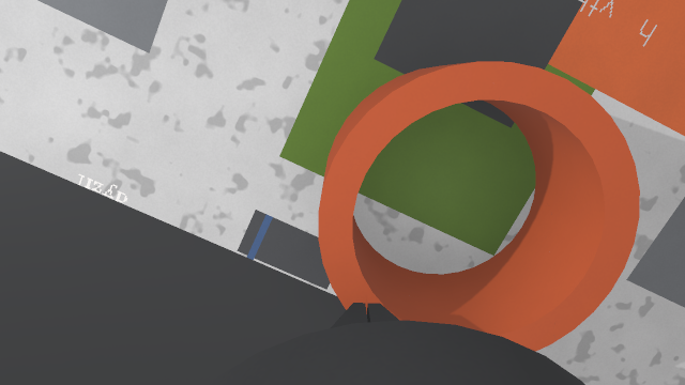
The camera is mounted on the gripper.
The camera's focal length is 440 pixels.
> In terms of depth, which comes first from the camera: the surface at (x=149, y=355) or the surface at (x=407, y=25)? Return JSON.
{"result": "surface at (x=407, y=25)"}
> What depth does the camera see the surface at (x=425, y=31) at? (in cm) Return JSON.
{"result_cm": 16.3}
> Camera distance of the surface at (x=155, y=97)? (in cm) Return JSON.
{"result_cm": 16.9}
